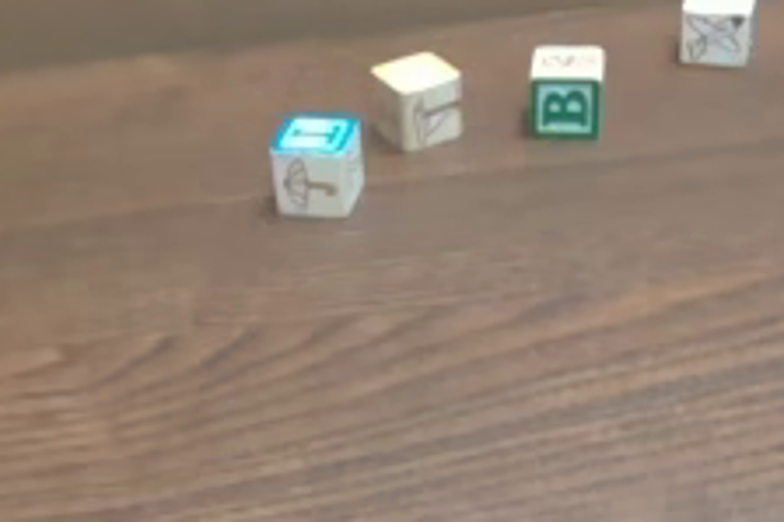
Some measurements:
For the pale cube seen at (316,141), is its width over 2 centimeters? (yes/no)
Yes.
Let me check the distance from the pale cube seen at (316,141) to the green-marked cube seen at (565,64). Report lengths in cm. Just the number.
12.0
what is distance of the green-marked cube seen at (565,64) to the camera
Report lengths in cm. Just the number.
49.4
